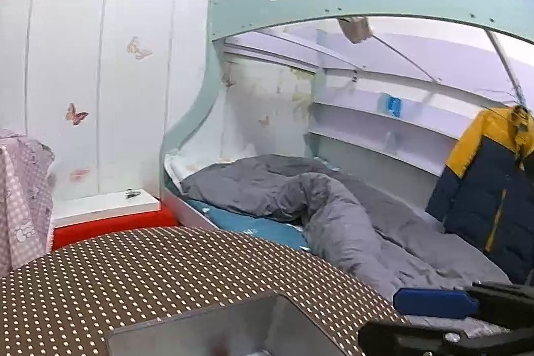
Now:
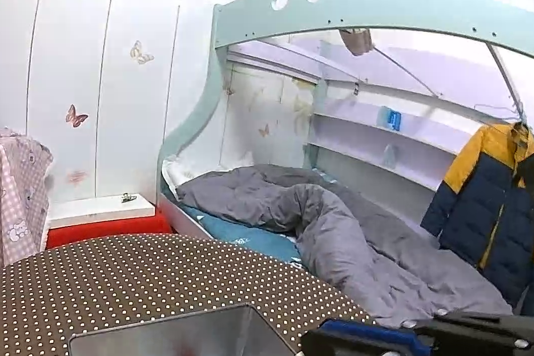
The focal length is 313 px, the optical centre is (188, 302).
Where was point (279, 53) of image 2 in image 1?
[276, 43]
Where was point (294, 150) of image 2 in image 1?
[295, 139]
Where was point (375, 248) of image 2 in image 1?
[382, 234]
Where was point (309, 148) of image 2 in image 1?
[310, 137]
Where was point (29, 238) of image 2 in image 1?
[36, 238]
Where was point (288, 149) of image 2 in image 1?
[289, 139]
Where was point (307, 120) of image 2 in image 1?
[307, 109]
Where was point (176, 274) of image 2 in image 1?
[194, 267]
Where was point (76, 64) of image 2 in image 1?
[74, 63]
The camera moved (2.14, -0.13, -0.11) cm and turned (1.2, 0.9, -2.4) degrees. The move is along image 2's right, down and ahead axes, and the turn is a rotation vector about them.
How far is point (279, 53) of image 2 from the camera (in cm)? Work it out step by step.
Match in image 1: (276, 43)
Lens distortion: too large to triangulate
Estimated depth: about 146.8 cm
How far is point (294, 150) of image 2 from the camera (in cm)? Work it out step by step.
Match in image 1: (295, 139)
Lens distortion: too large to triangulate
Estimated depth: about 197.9 cm
